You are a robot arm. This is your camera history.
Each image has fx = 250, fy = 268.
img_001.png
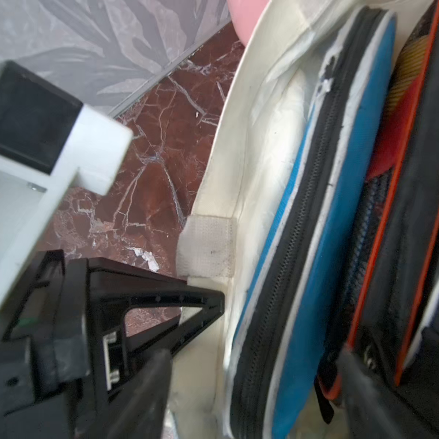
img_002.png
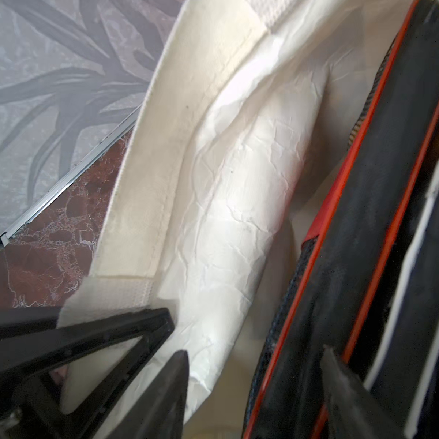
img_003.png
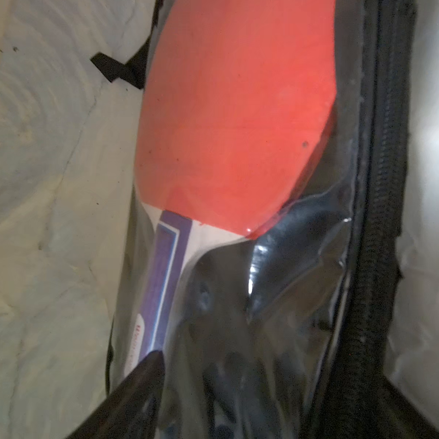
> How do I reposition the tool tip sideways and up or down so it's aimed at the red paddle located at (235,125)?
left 0.3 inches, up 3.0 inches
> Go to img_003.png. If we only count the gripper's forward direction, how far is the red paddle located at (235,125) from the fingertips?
1.5 inches
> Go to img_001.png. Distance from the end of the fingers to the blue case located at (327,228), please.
2.4 inches
